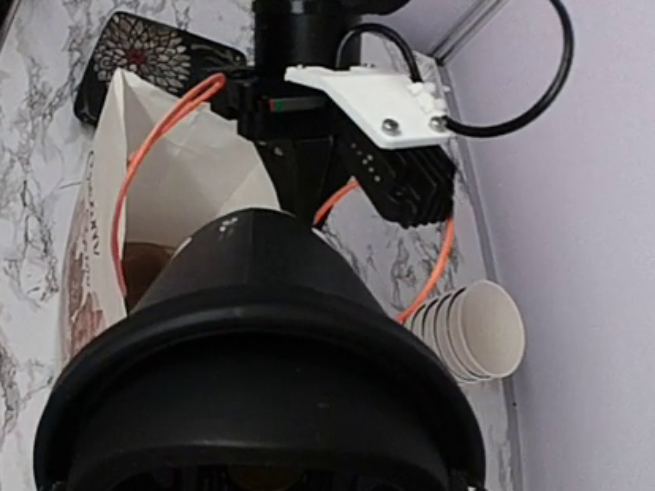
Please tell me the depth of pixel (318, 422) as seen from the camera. 3.0in
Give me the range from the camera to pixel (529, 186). 31.0in
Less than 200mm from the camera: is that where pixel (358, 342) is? yes
